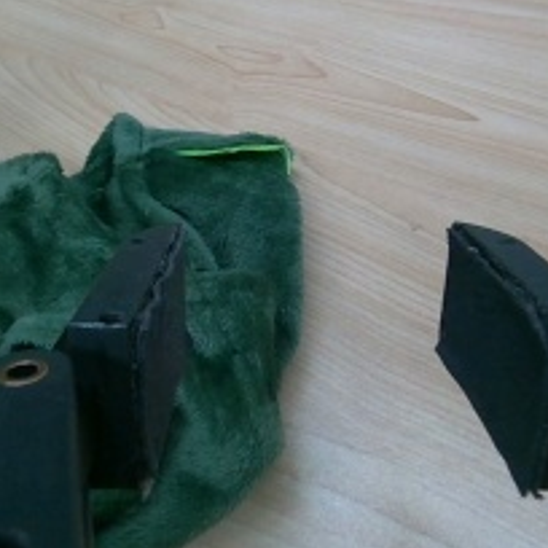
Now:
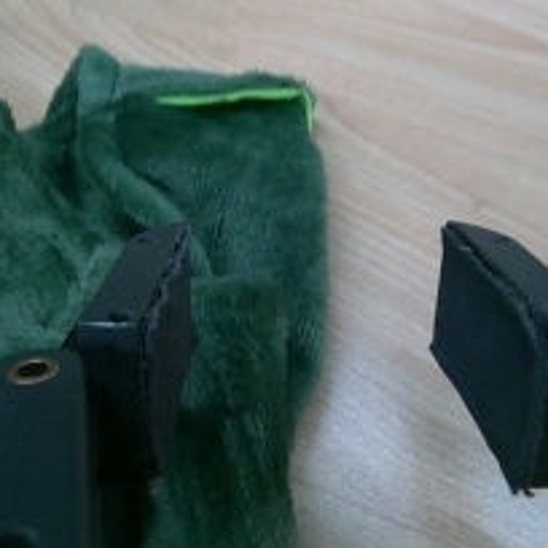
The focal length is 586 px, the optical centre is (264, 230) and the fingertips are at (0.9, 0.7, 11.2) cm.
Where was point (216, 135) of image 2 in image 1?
[221, 177]
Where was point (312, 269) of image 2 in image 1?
[292, 270]
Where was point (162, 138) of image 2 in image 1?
[181, 179]
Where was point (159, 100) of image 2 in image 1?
[178, 153]
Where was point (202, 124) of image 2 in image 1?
[211, 169]
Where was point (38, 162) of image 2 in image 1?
[84, 199]
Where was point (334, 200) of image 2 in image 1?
[308, 226]
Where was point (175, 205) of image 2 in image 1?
[192, 227]
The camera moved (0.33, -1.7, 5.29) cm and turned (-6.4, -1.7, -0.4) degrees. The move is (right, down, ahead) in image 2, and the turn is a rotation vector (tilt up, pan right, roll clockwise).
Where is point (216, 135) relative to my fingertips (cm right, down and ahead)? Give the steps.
Same point in image 1: (221, 177)
Lens distortion: small
With the camera's turn undone = (221, 177) rotated by (6.4, 1.7, 0.4) degrees = (239, 110)
Shift in y = 110 - 135 = -25 px
Pixels from centre = 110 - 230 = -120 px
Depth = (focal length · move down - pixels from centre · move ahead) / shift = (586 · (-1.7) - (-120) · 5.29) / (-25) = (-996.2 - (-634.8)) / (-25) = -361.4 / (-25) = 14.5 cm
Right of the camera = (x - centre x) · depth / focal length = (216 - 264) · 14.5 / 586 = -1.2 cm
Down from the camera = (y - centre y) · depth / focal length = (135 - 230) · 14.5 / 586 = -2.4 cm
Offset = (right, down, depth) - fingertips = (-1.2, -2.4, 14.5) - (0.9, 0.7, 11.2) = (-2.1, -3.1, 3.3) cm
Between the fingers? no
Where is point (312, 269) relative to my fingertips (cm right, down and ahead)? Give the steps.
Same point in image 1: (292, 270)
Lens distortion: small
With the camera's turn undone = (292, 270) rotated by (6.4, 1.7, 0.4) degrees = (309, 205)
Shift in y = 205 - 269 = -64 px
Pixels from centre = 205 - 230 = -25 px
Depth = (focal length · move down - pixels from centre · move ahead) / shift = (586 · (-1.7) - (-25) · 5.29) / (-64) = (-996.2 - (-132.25)) / (-64) = -863.95 / (-64) = 13.5 cm
Right of the camera = (x - centre x) · depth / focal length = (312 - 264) · 13.5 / 586 = 1.1 cm
Down from the camera = (y - centre y) · depth / focal length = (269 - 230) · 13.5 / 586 = 0.9 cm
Offset = (right, down, depth) - fingertips = (1.1, 0.9, 13.5) - (0.9, 0.7, 11.2) = (0.2, 0.2, 2.3) cm
Between the fingers? no
